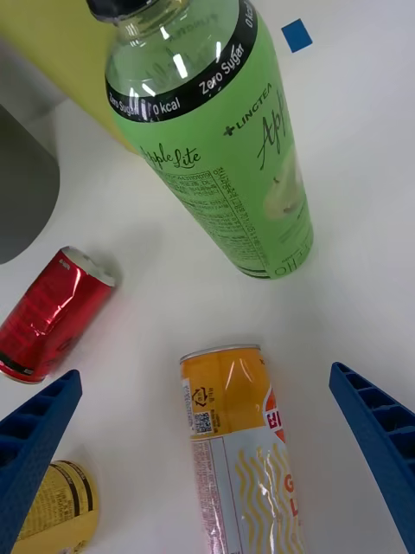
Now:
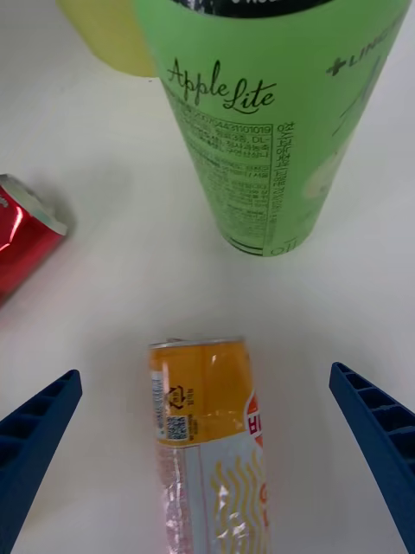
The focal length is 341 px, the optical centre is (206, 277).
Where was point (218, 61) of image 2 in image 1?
[160, 143]
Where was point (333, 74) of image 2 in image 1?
[229, 134]
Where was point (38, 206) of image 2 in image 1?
[92, 265]
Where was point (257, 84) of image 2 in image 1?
[185, 150]
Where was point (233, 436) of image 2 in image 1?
[253, 429]
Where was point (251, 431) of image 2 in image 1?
[270, 426]
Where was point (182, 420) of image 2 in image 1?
[206, 415]
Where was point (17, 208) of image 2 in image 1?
[77, 269]
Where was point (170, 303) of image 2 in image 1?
[201, 330]
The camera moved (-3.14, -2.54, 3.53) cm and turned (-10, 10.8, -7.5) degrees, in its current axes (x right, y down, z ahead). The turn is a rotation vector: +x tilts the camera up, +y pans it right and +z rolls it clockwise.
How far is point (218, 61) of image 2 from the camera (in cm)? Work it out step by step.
Match in image 1: (160, 143)
Lens distortion: small
Without the rotation = (160, 143) rotated by (10, -10.8, 7.5) degrees = (109, 50)
Shift in x = 109 - 218 = -109 px
Pixels from centre = 109 - 206 = -97 px
Depth = (focal length * move right - pixels from centre * move ahead) / shift = (341 * (-3.14) - (-97) * 3.53) / (-109) = (-1070.74 - (-342.41)) / (-109) = -728.33 / (-109) = 6.7 cm
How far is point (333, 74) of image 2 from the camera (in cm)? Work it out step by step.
Match in image 1: (229, 134)
Lens distortion: small
Without the rotation = (229, 134) rotated by (10, -10.8, 7.5) degrees = (188, 58)
Shift in x = 188 - 333 = -145 px
Pixels from centre = 188 - 206 = -18 px
Depth = (focal length * move right - pixels from centre * move ahead) / shift = (341 * (-3.14) - (-18) * 3.53) / (-145) = (-1070.74 - (-63.54)) / (-145) = -1007.2 / (-145) = 6.9 cm
